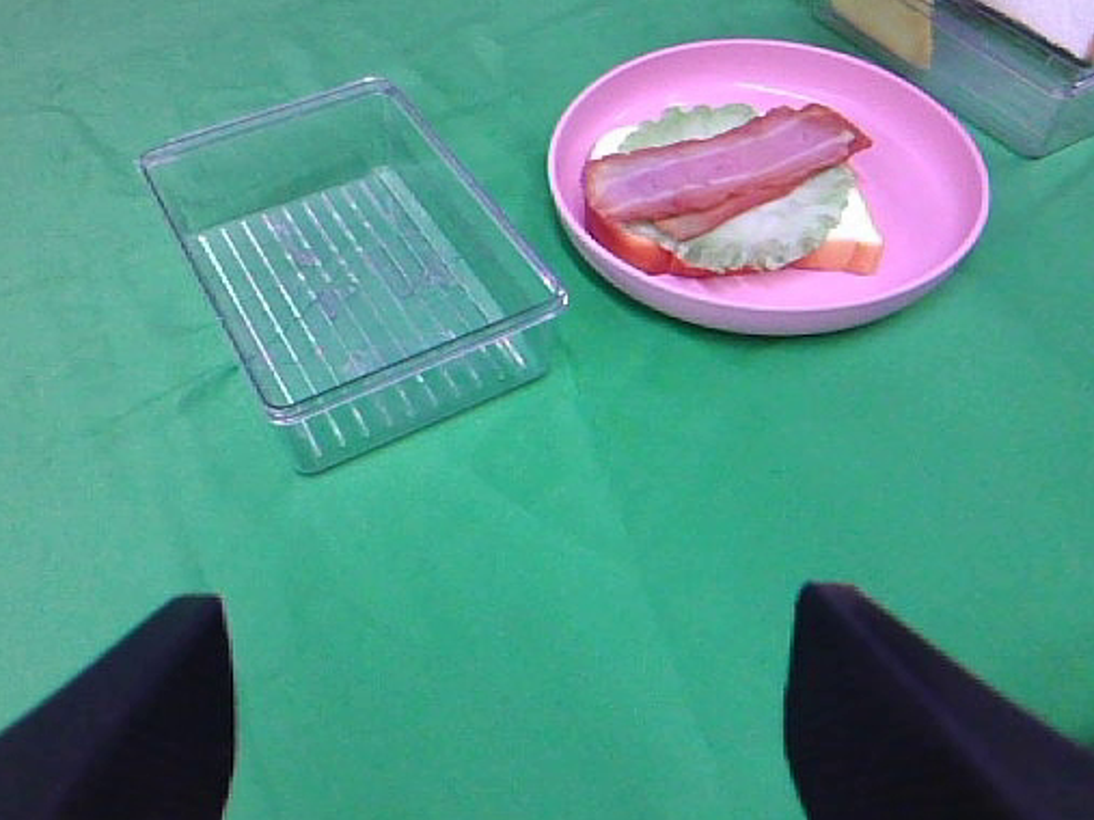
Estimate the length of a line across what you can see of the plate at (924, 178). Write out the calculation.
Actual size: about 20.7 cm
Edges: (551, 186), (987, 186)
Size in the image = 987 - 551 = 436 px
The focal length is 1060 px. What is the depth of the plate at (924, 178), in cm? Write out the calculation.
Distance = focal length * actual size / size in the image = 1060 * 20.7 / 436 = 50.3 cm
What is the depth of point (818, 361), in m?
0.478
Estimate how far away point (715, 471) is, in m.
0.440
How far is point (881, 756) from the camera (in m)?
0.096
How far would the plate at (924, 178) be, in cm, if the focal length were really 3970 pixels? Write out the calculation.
Distance = focal length * actual size / size in the image = 3970 * 20.7 / 436 = 188.5 cm
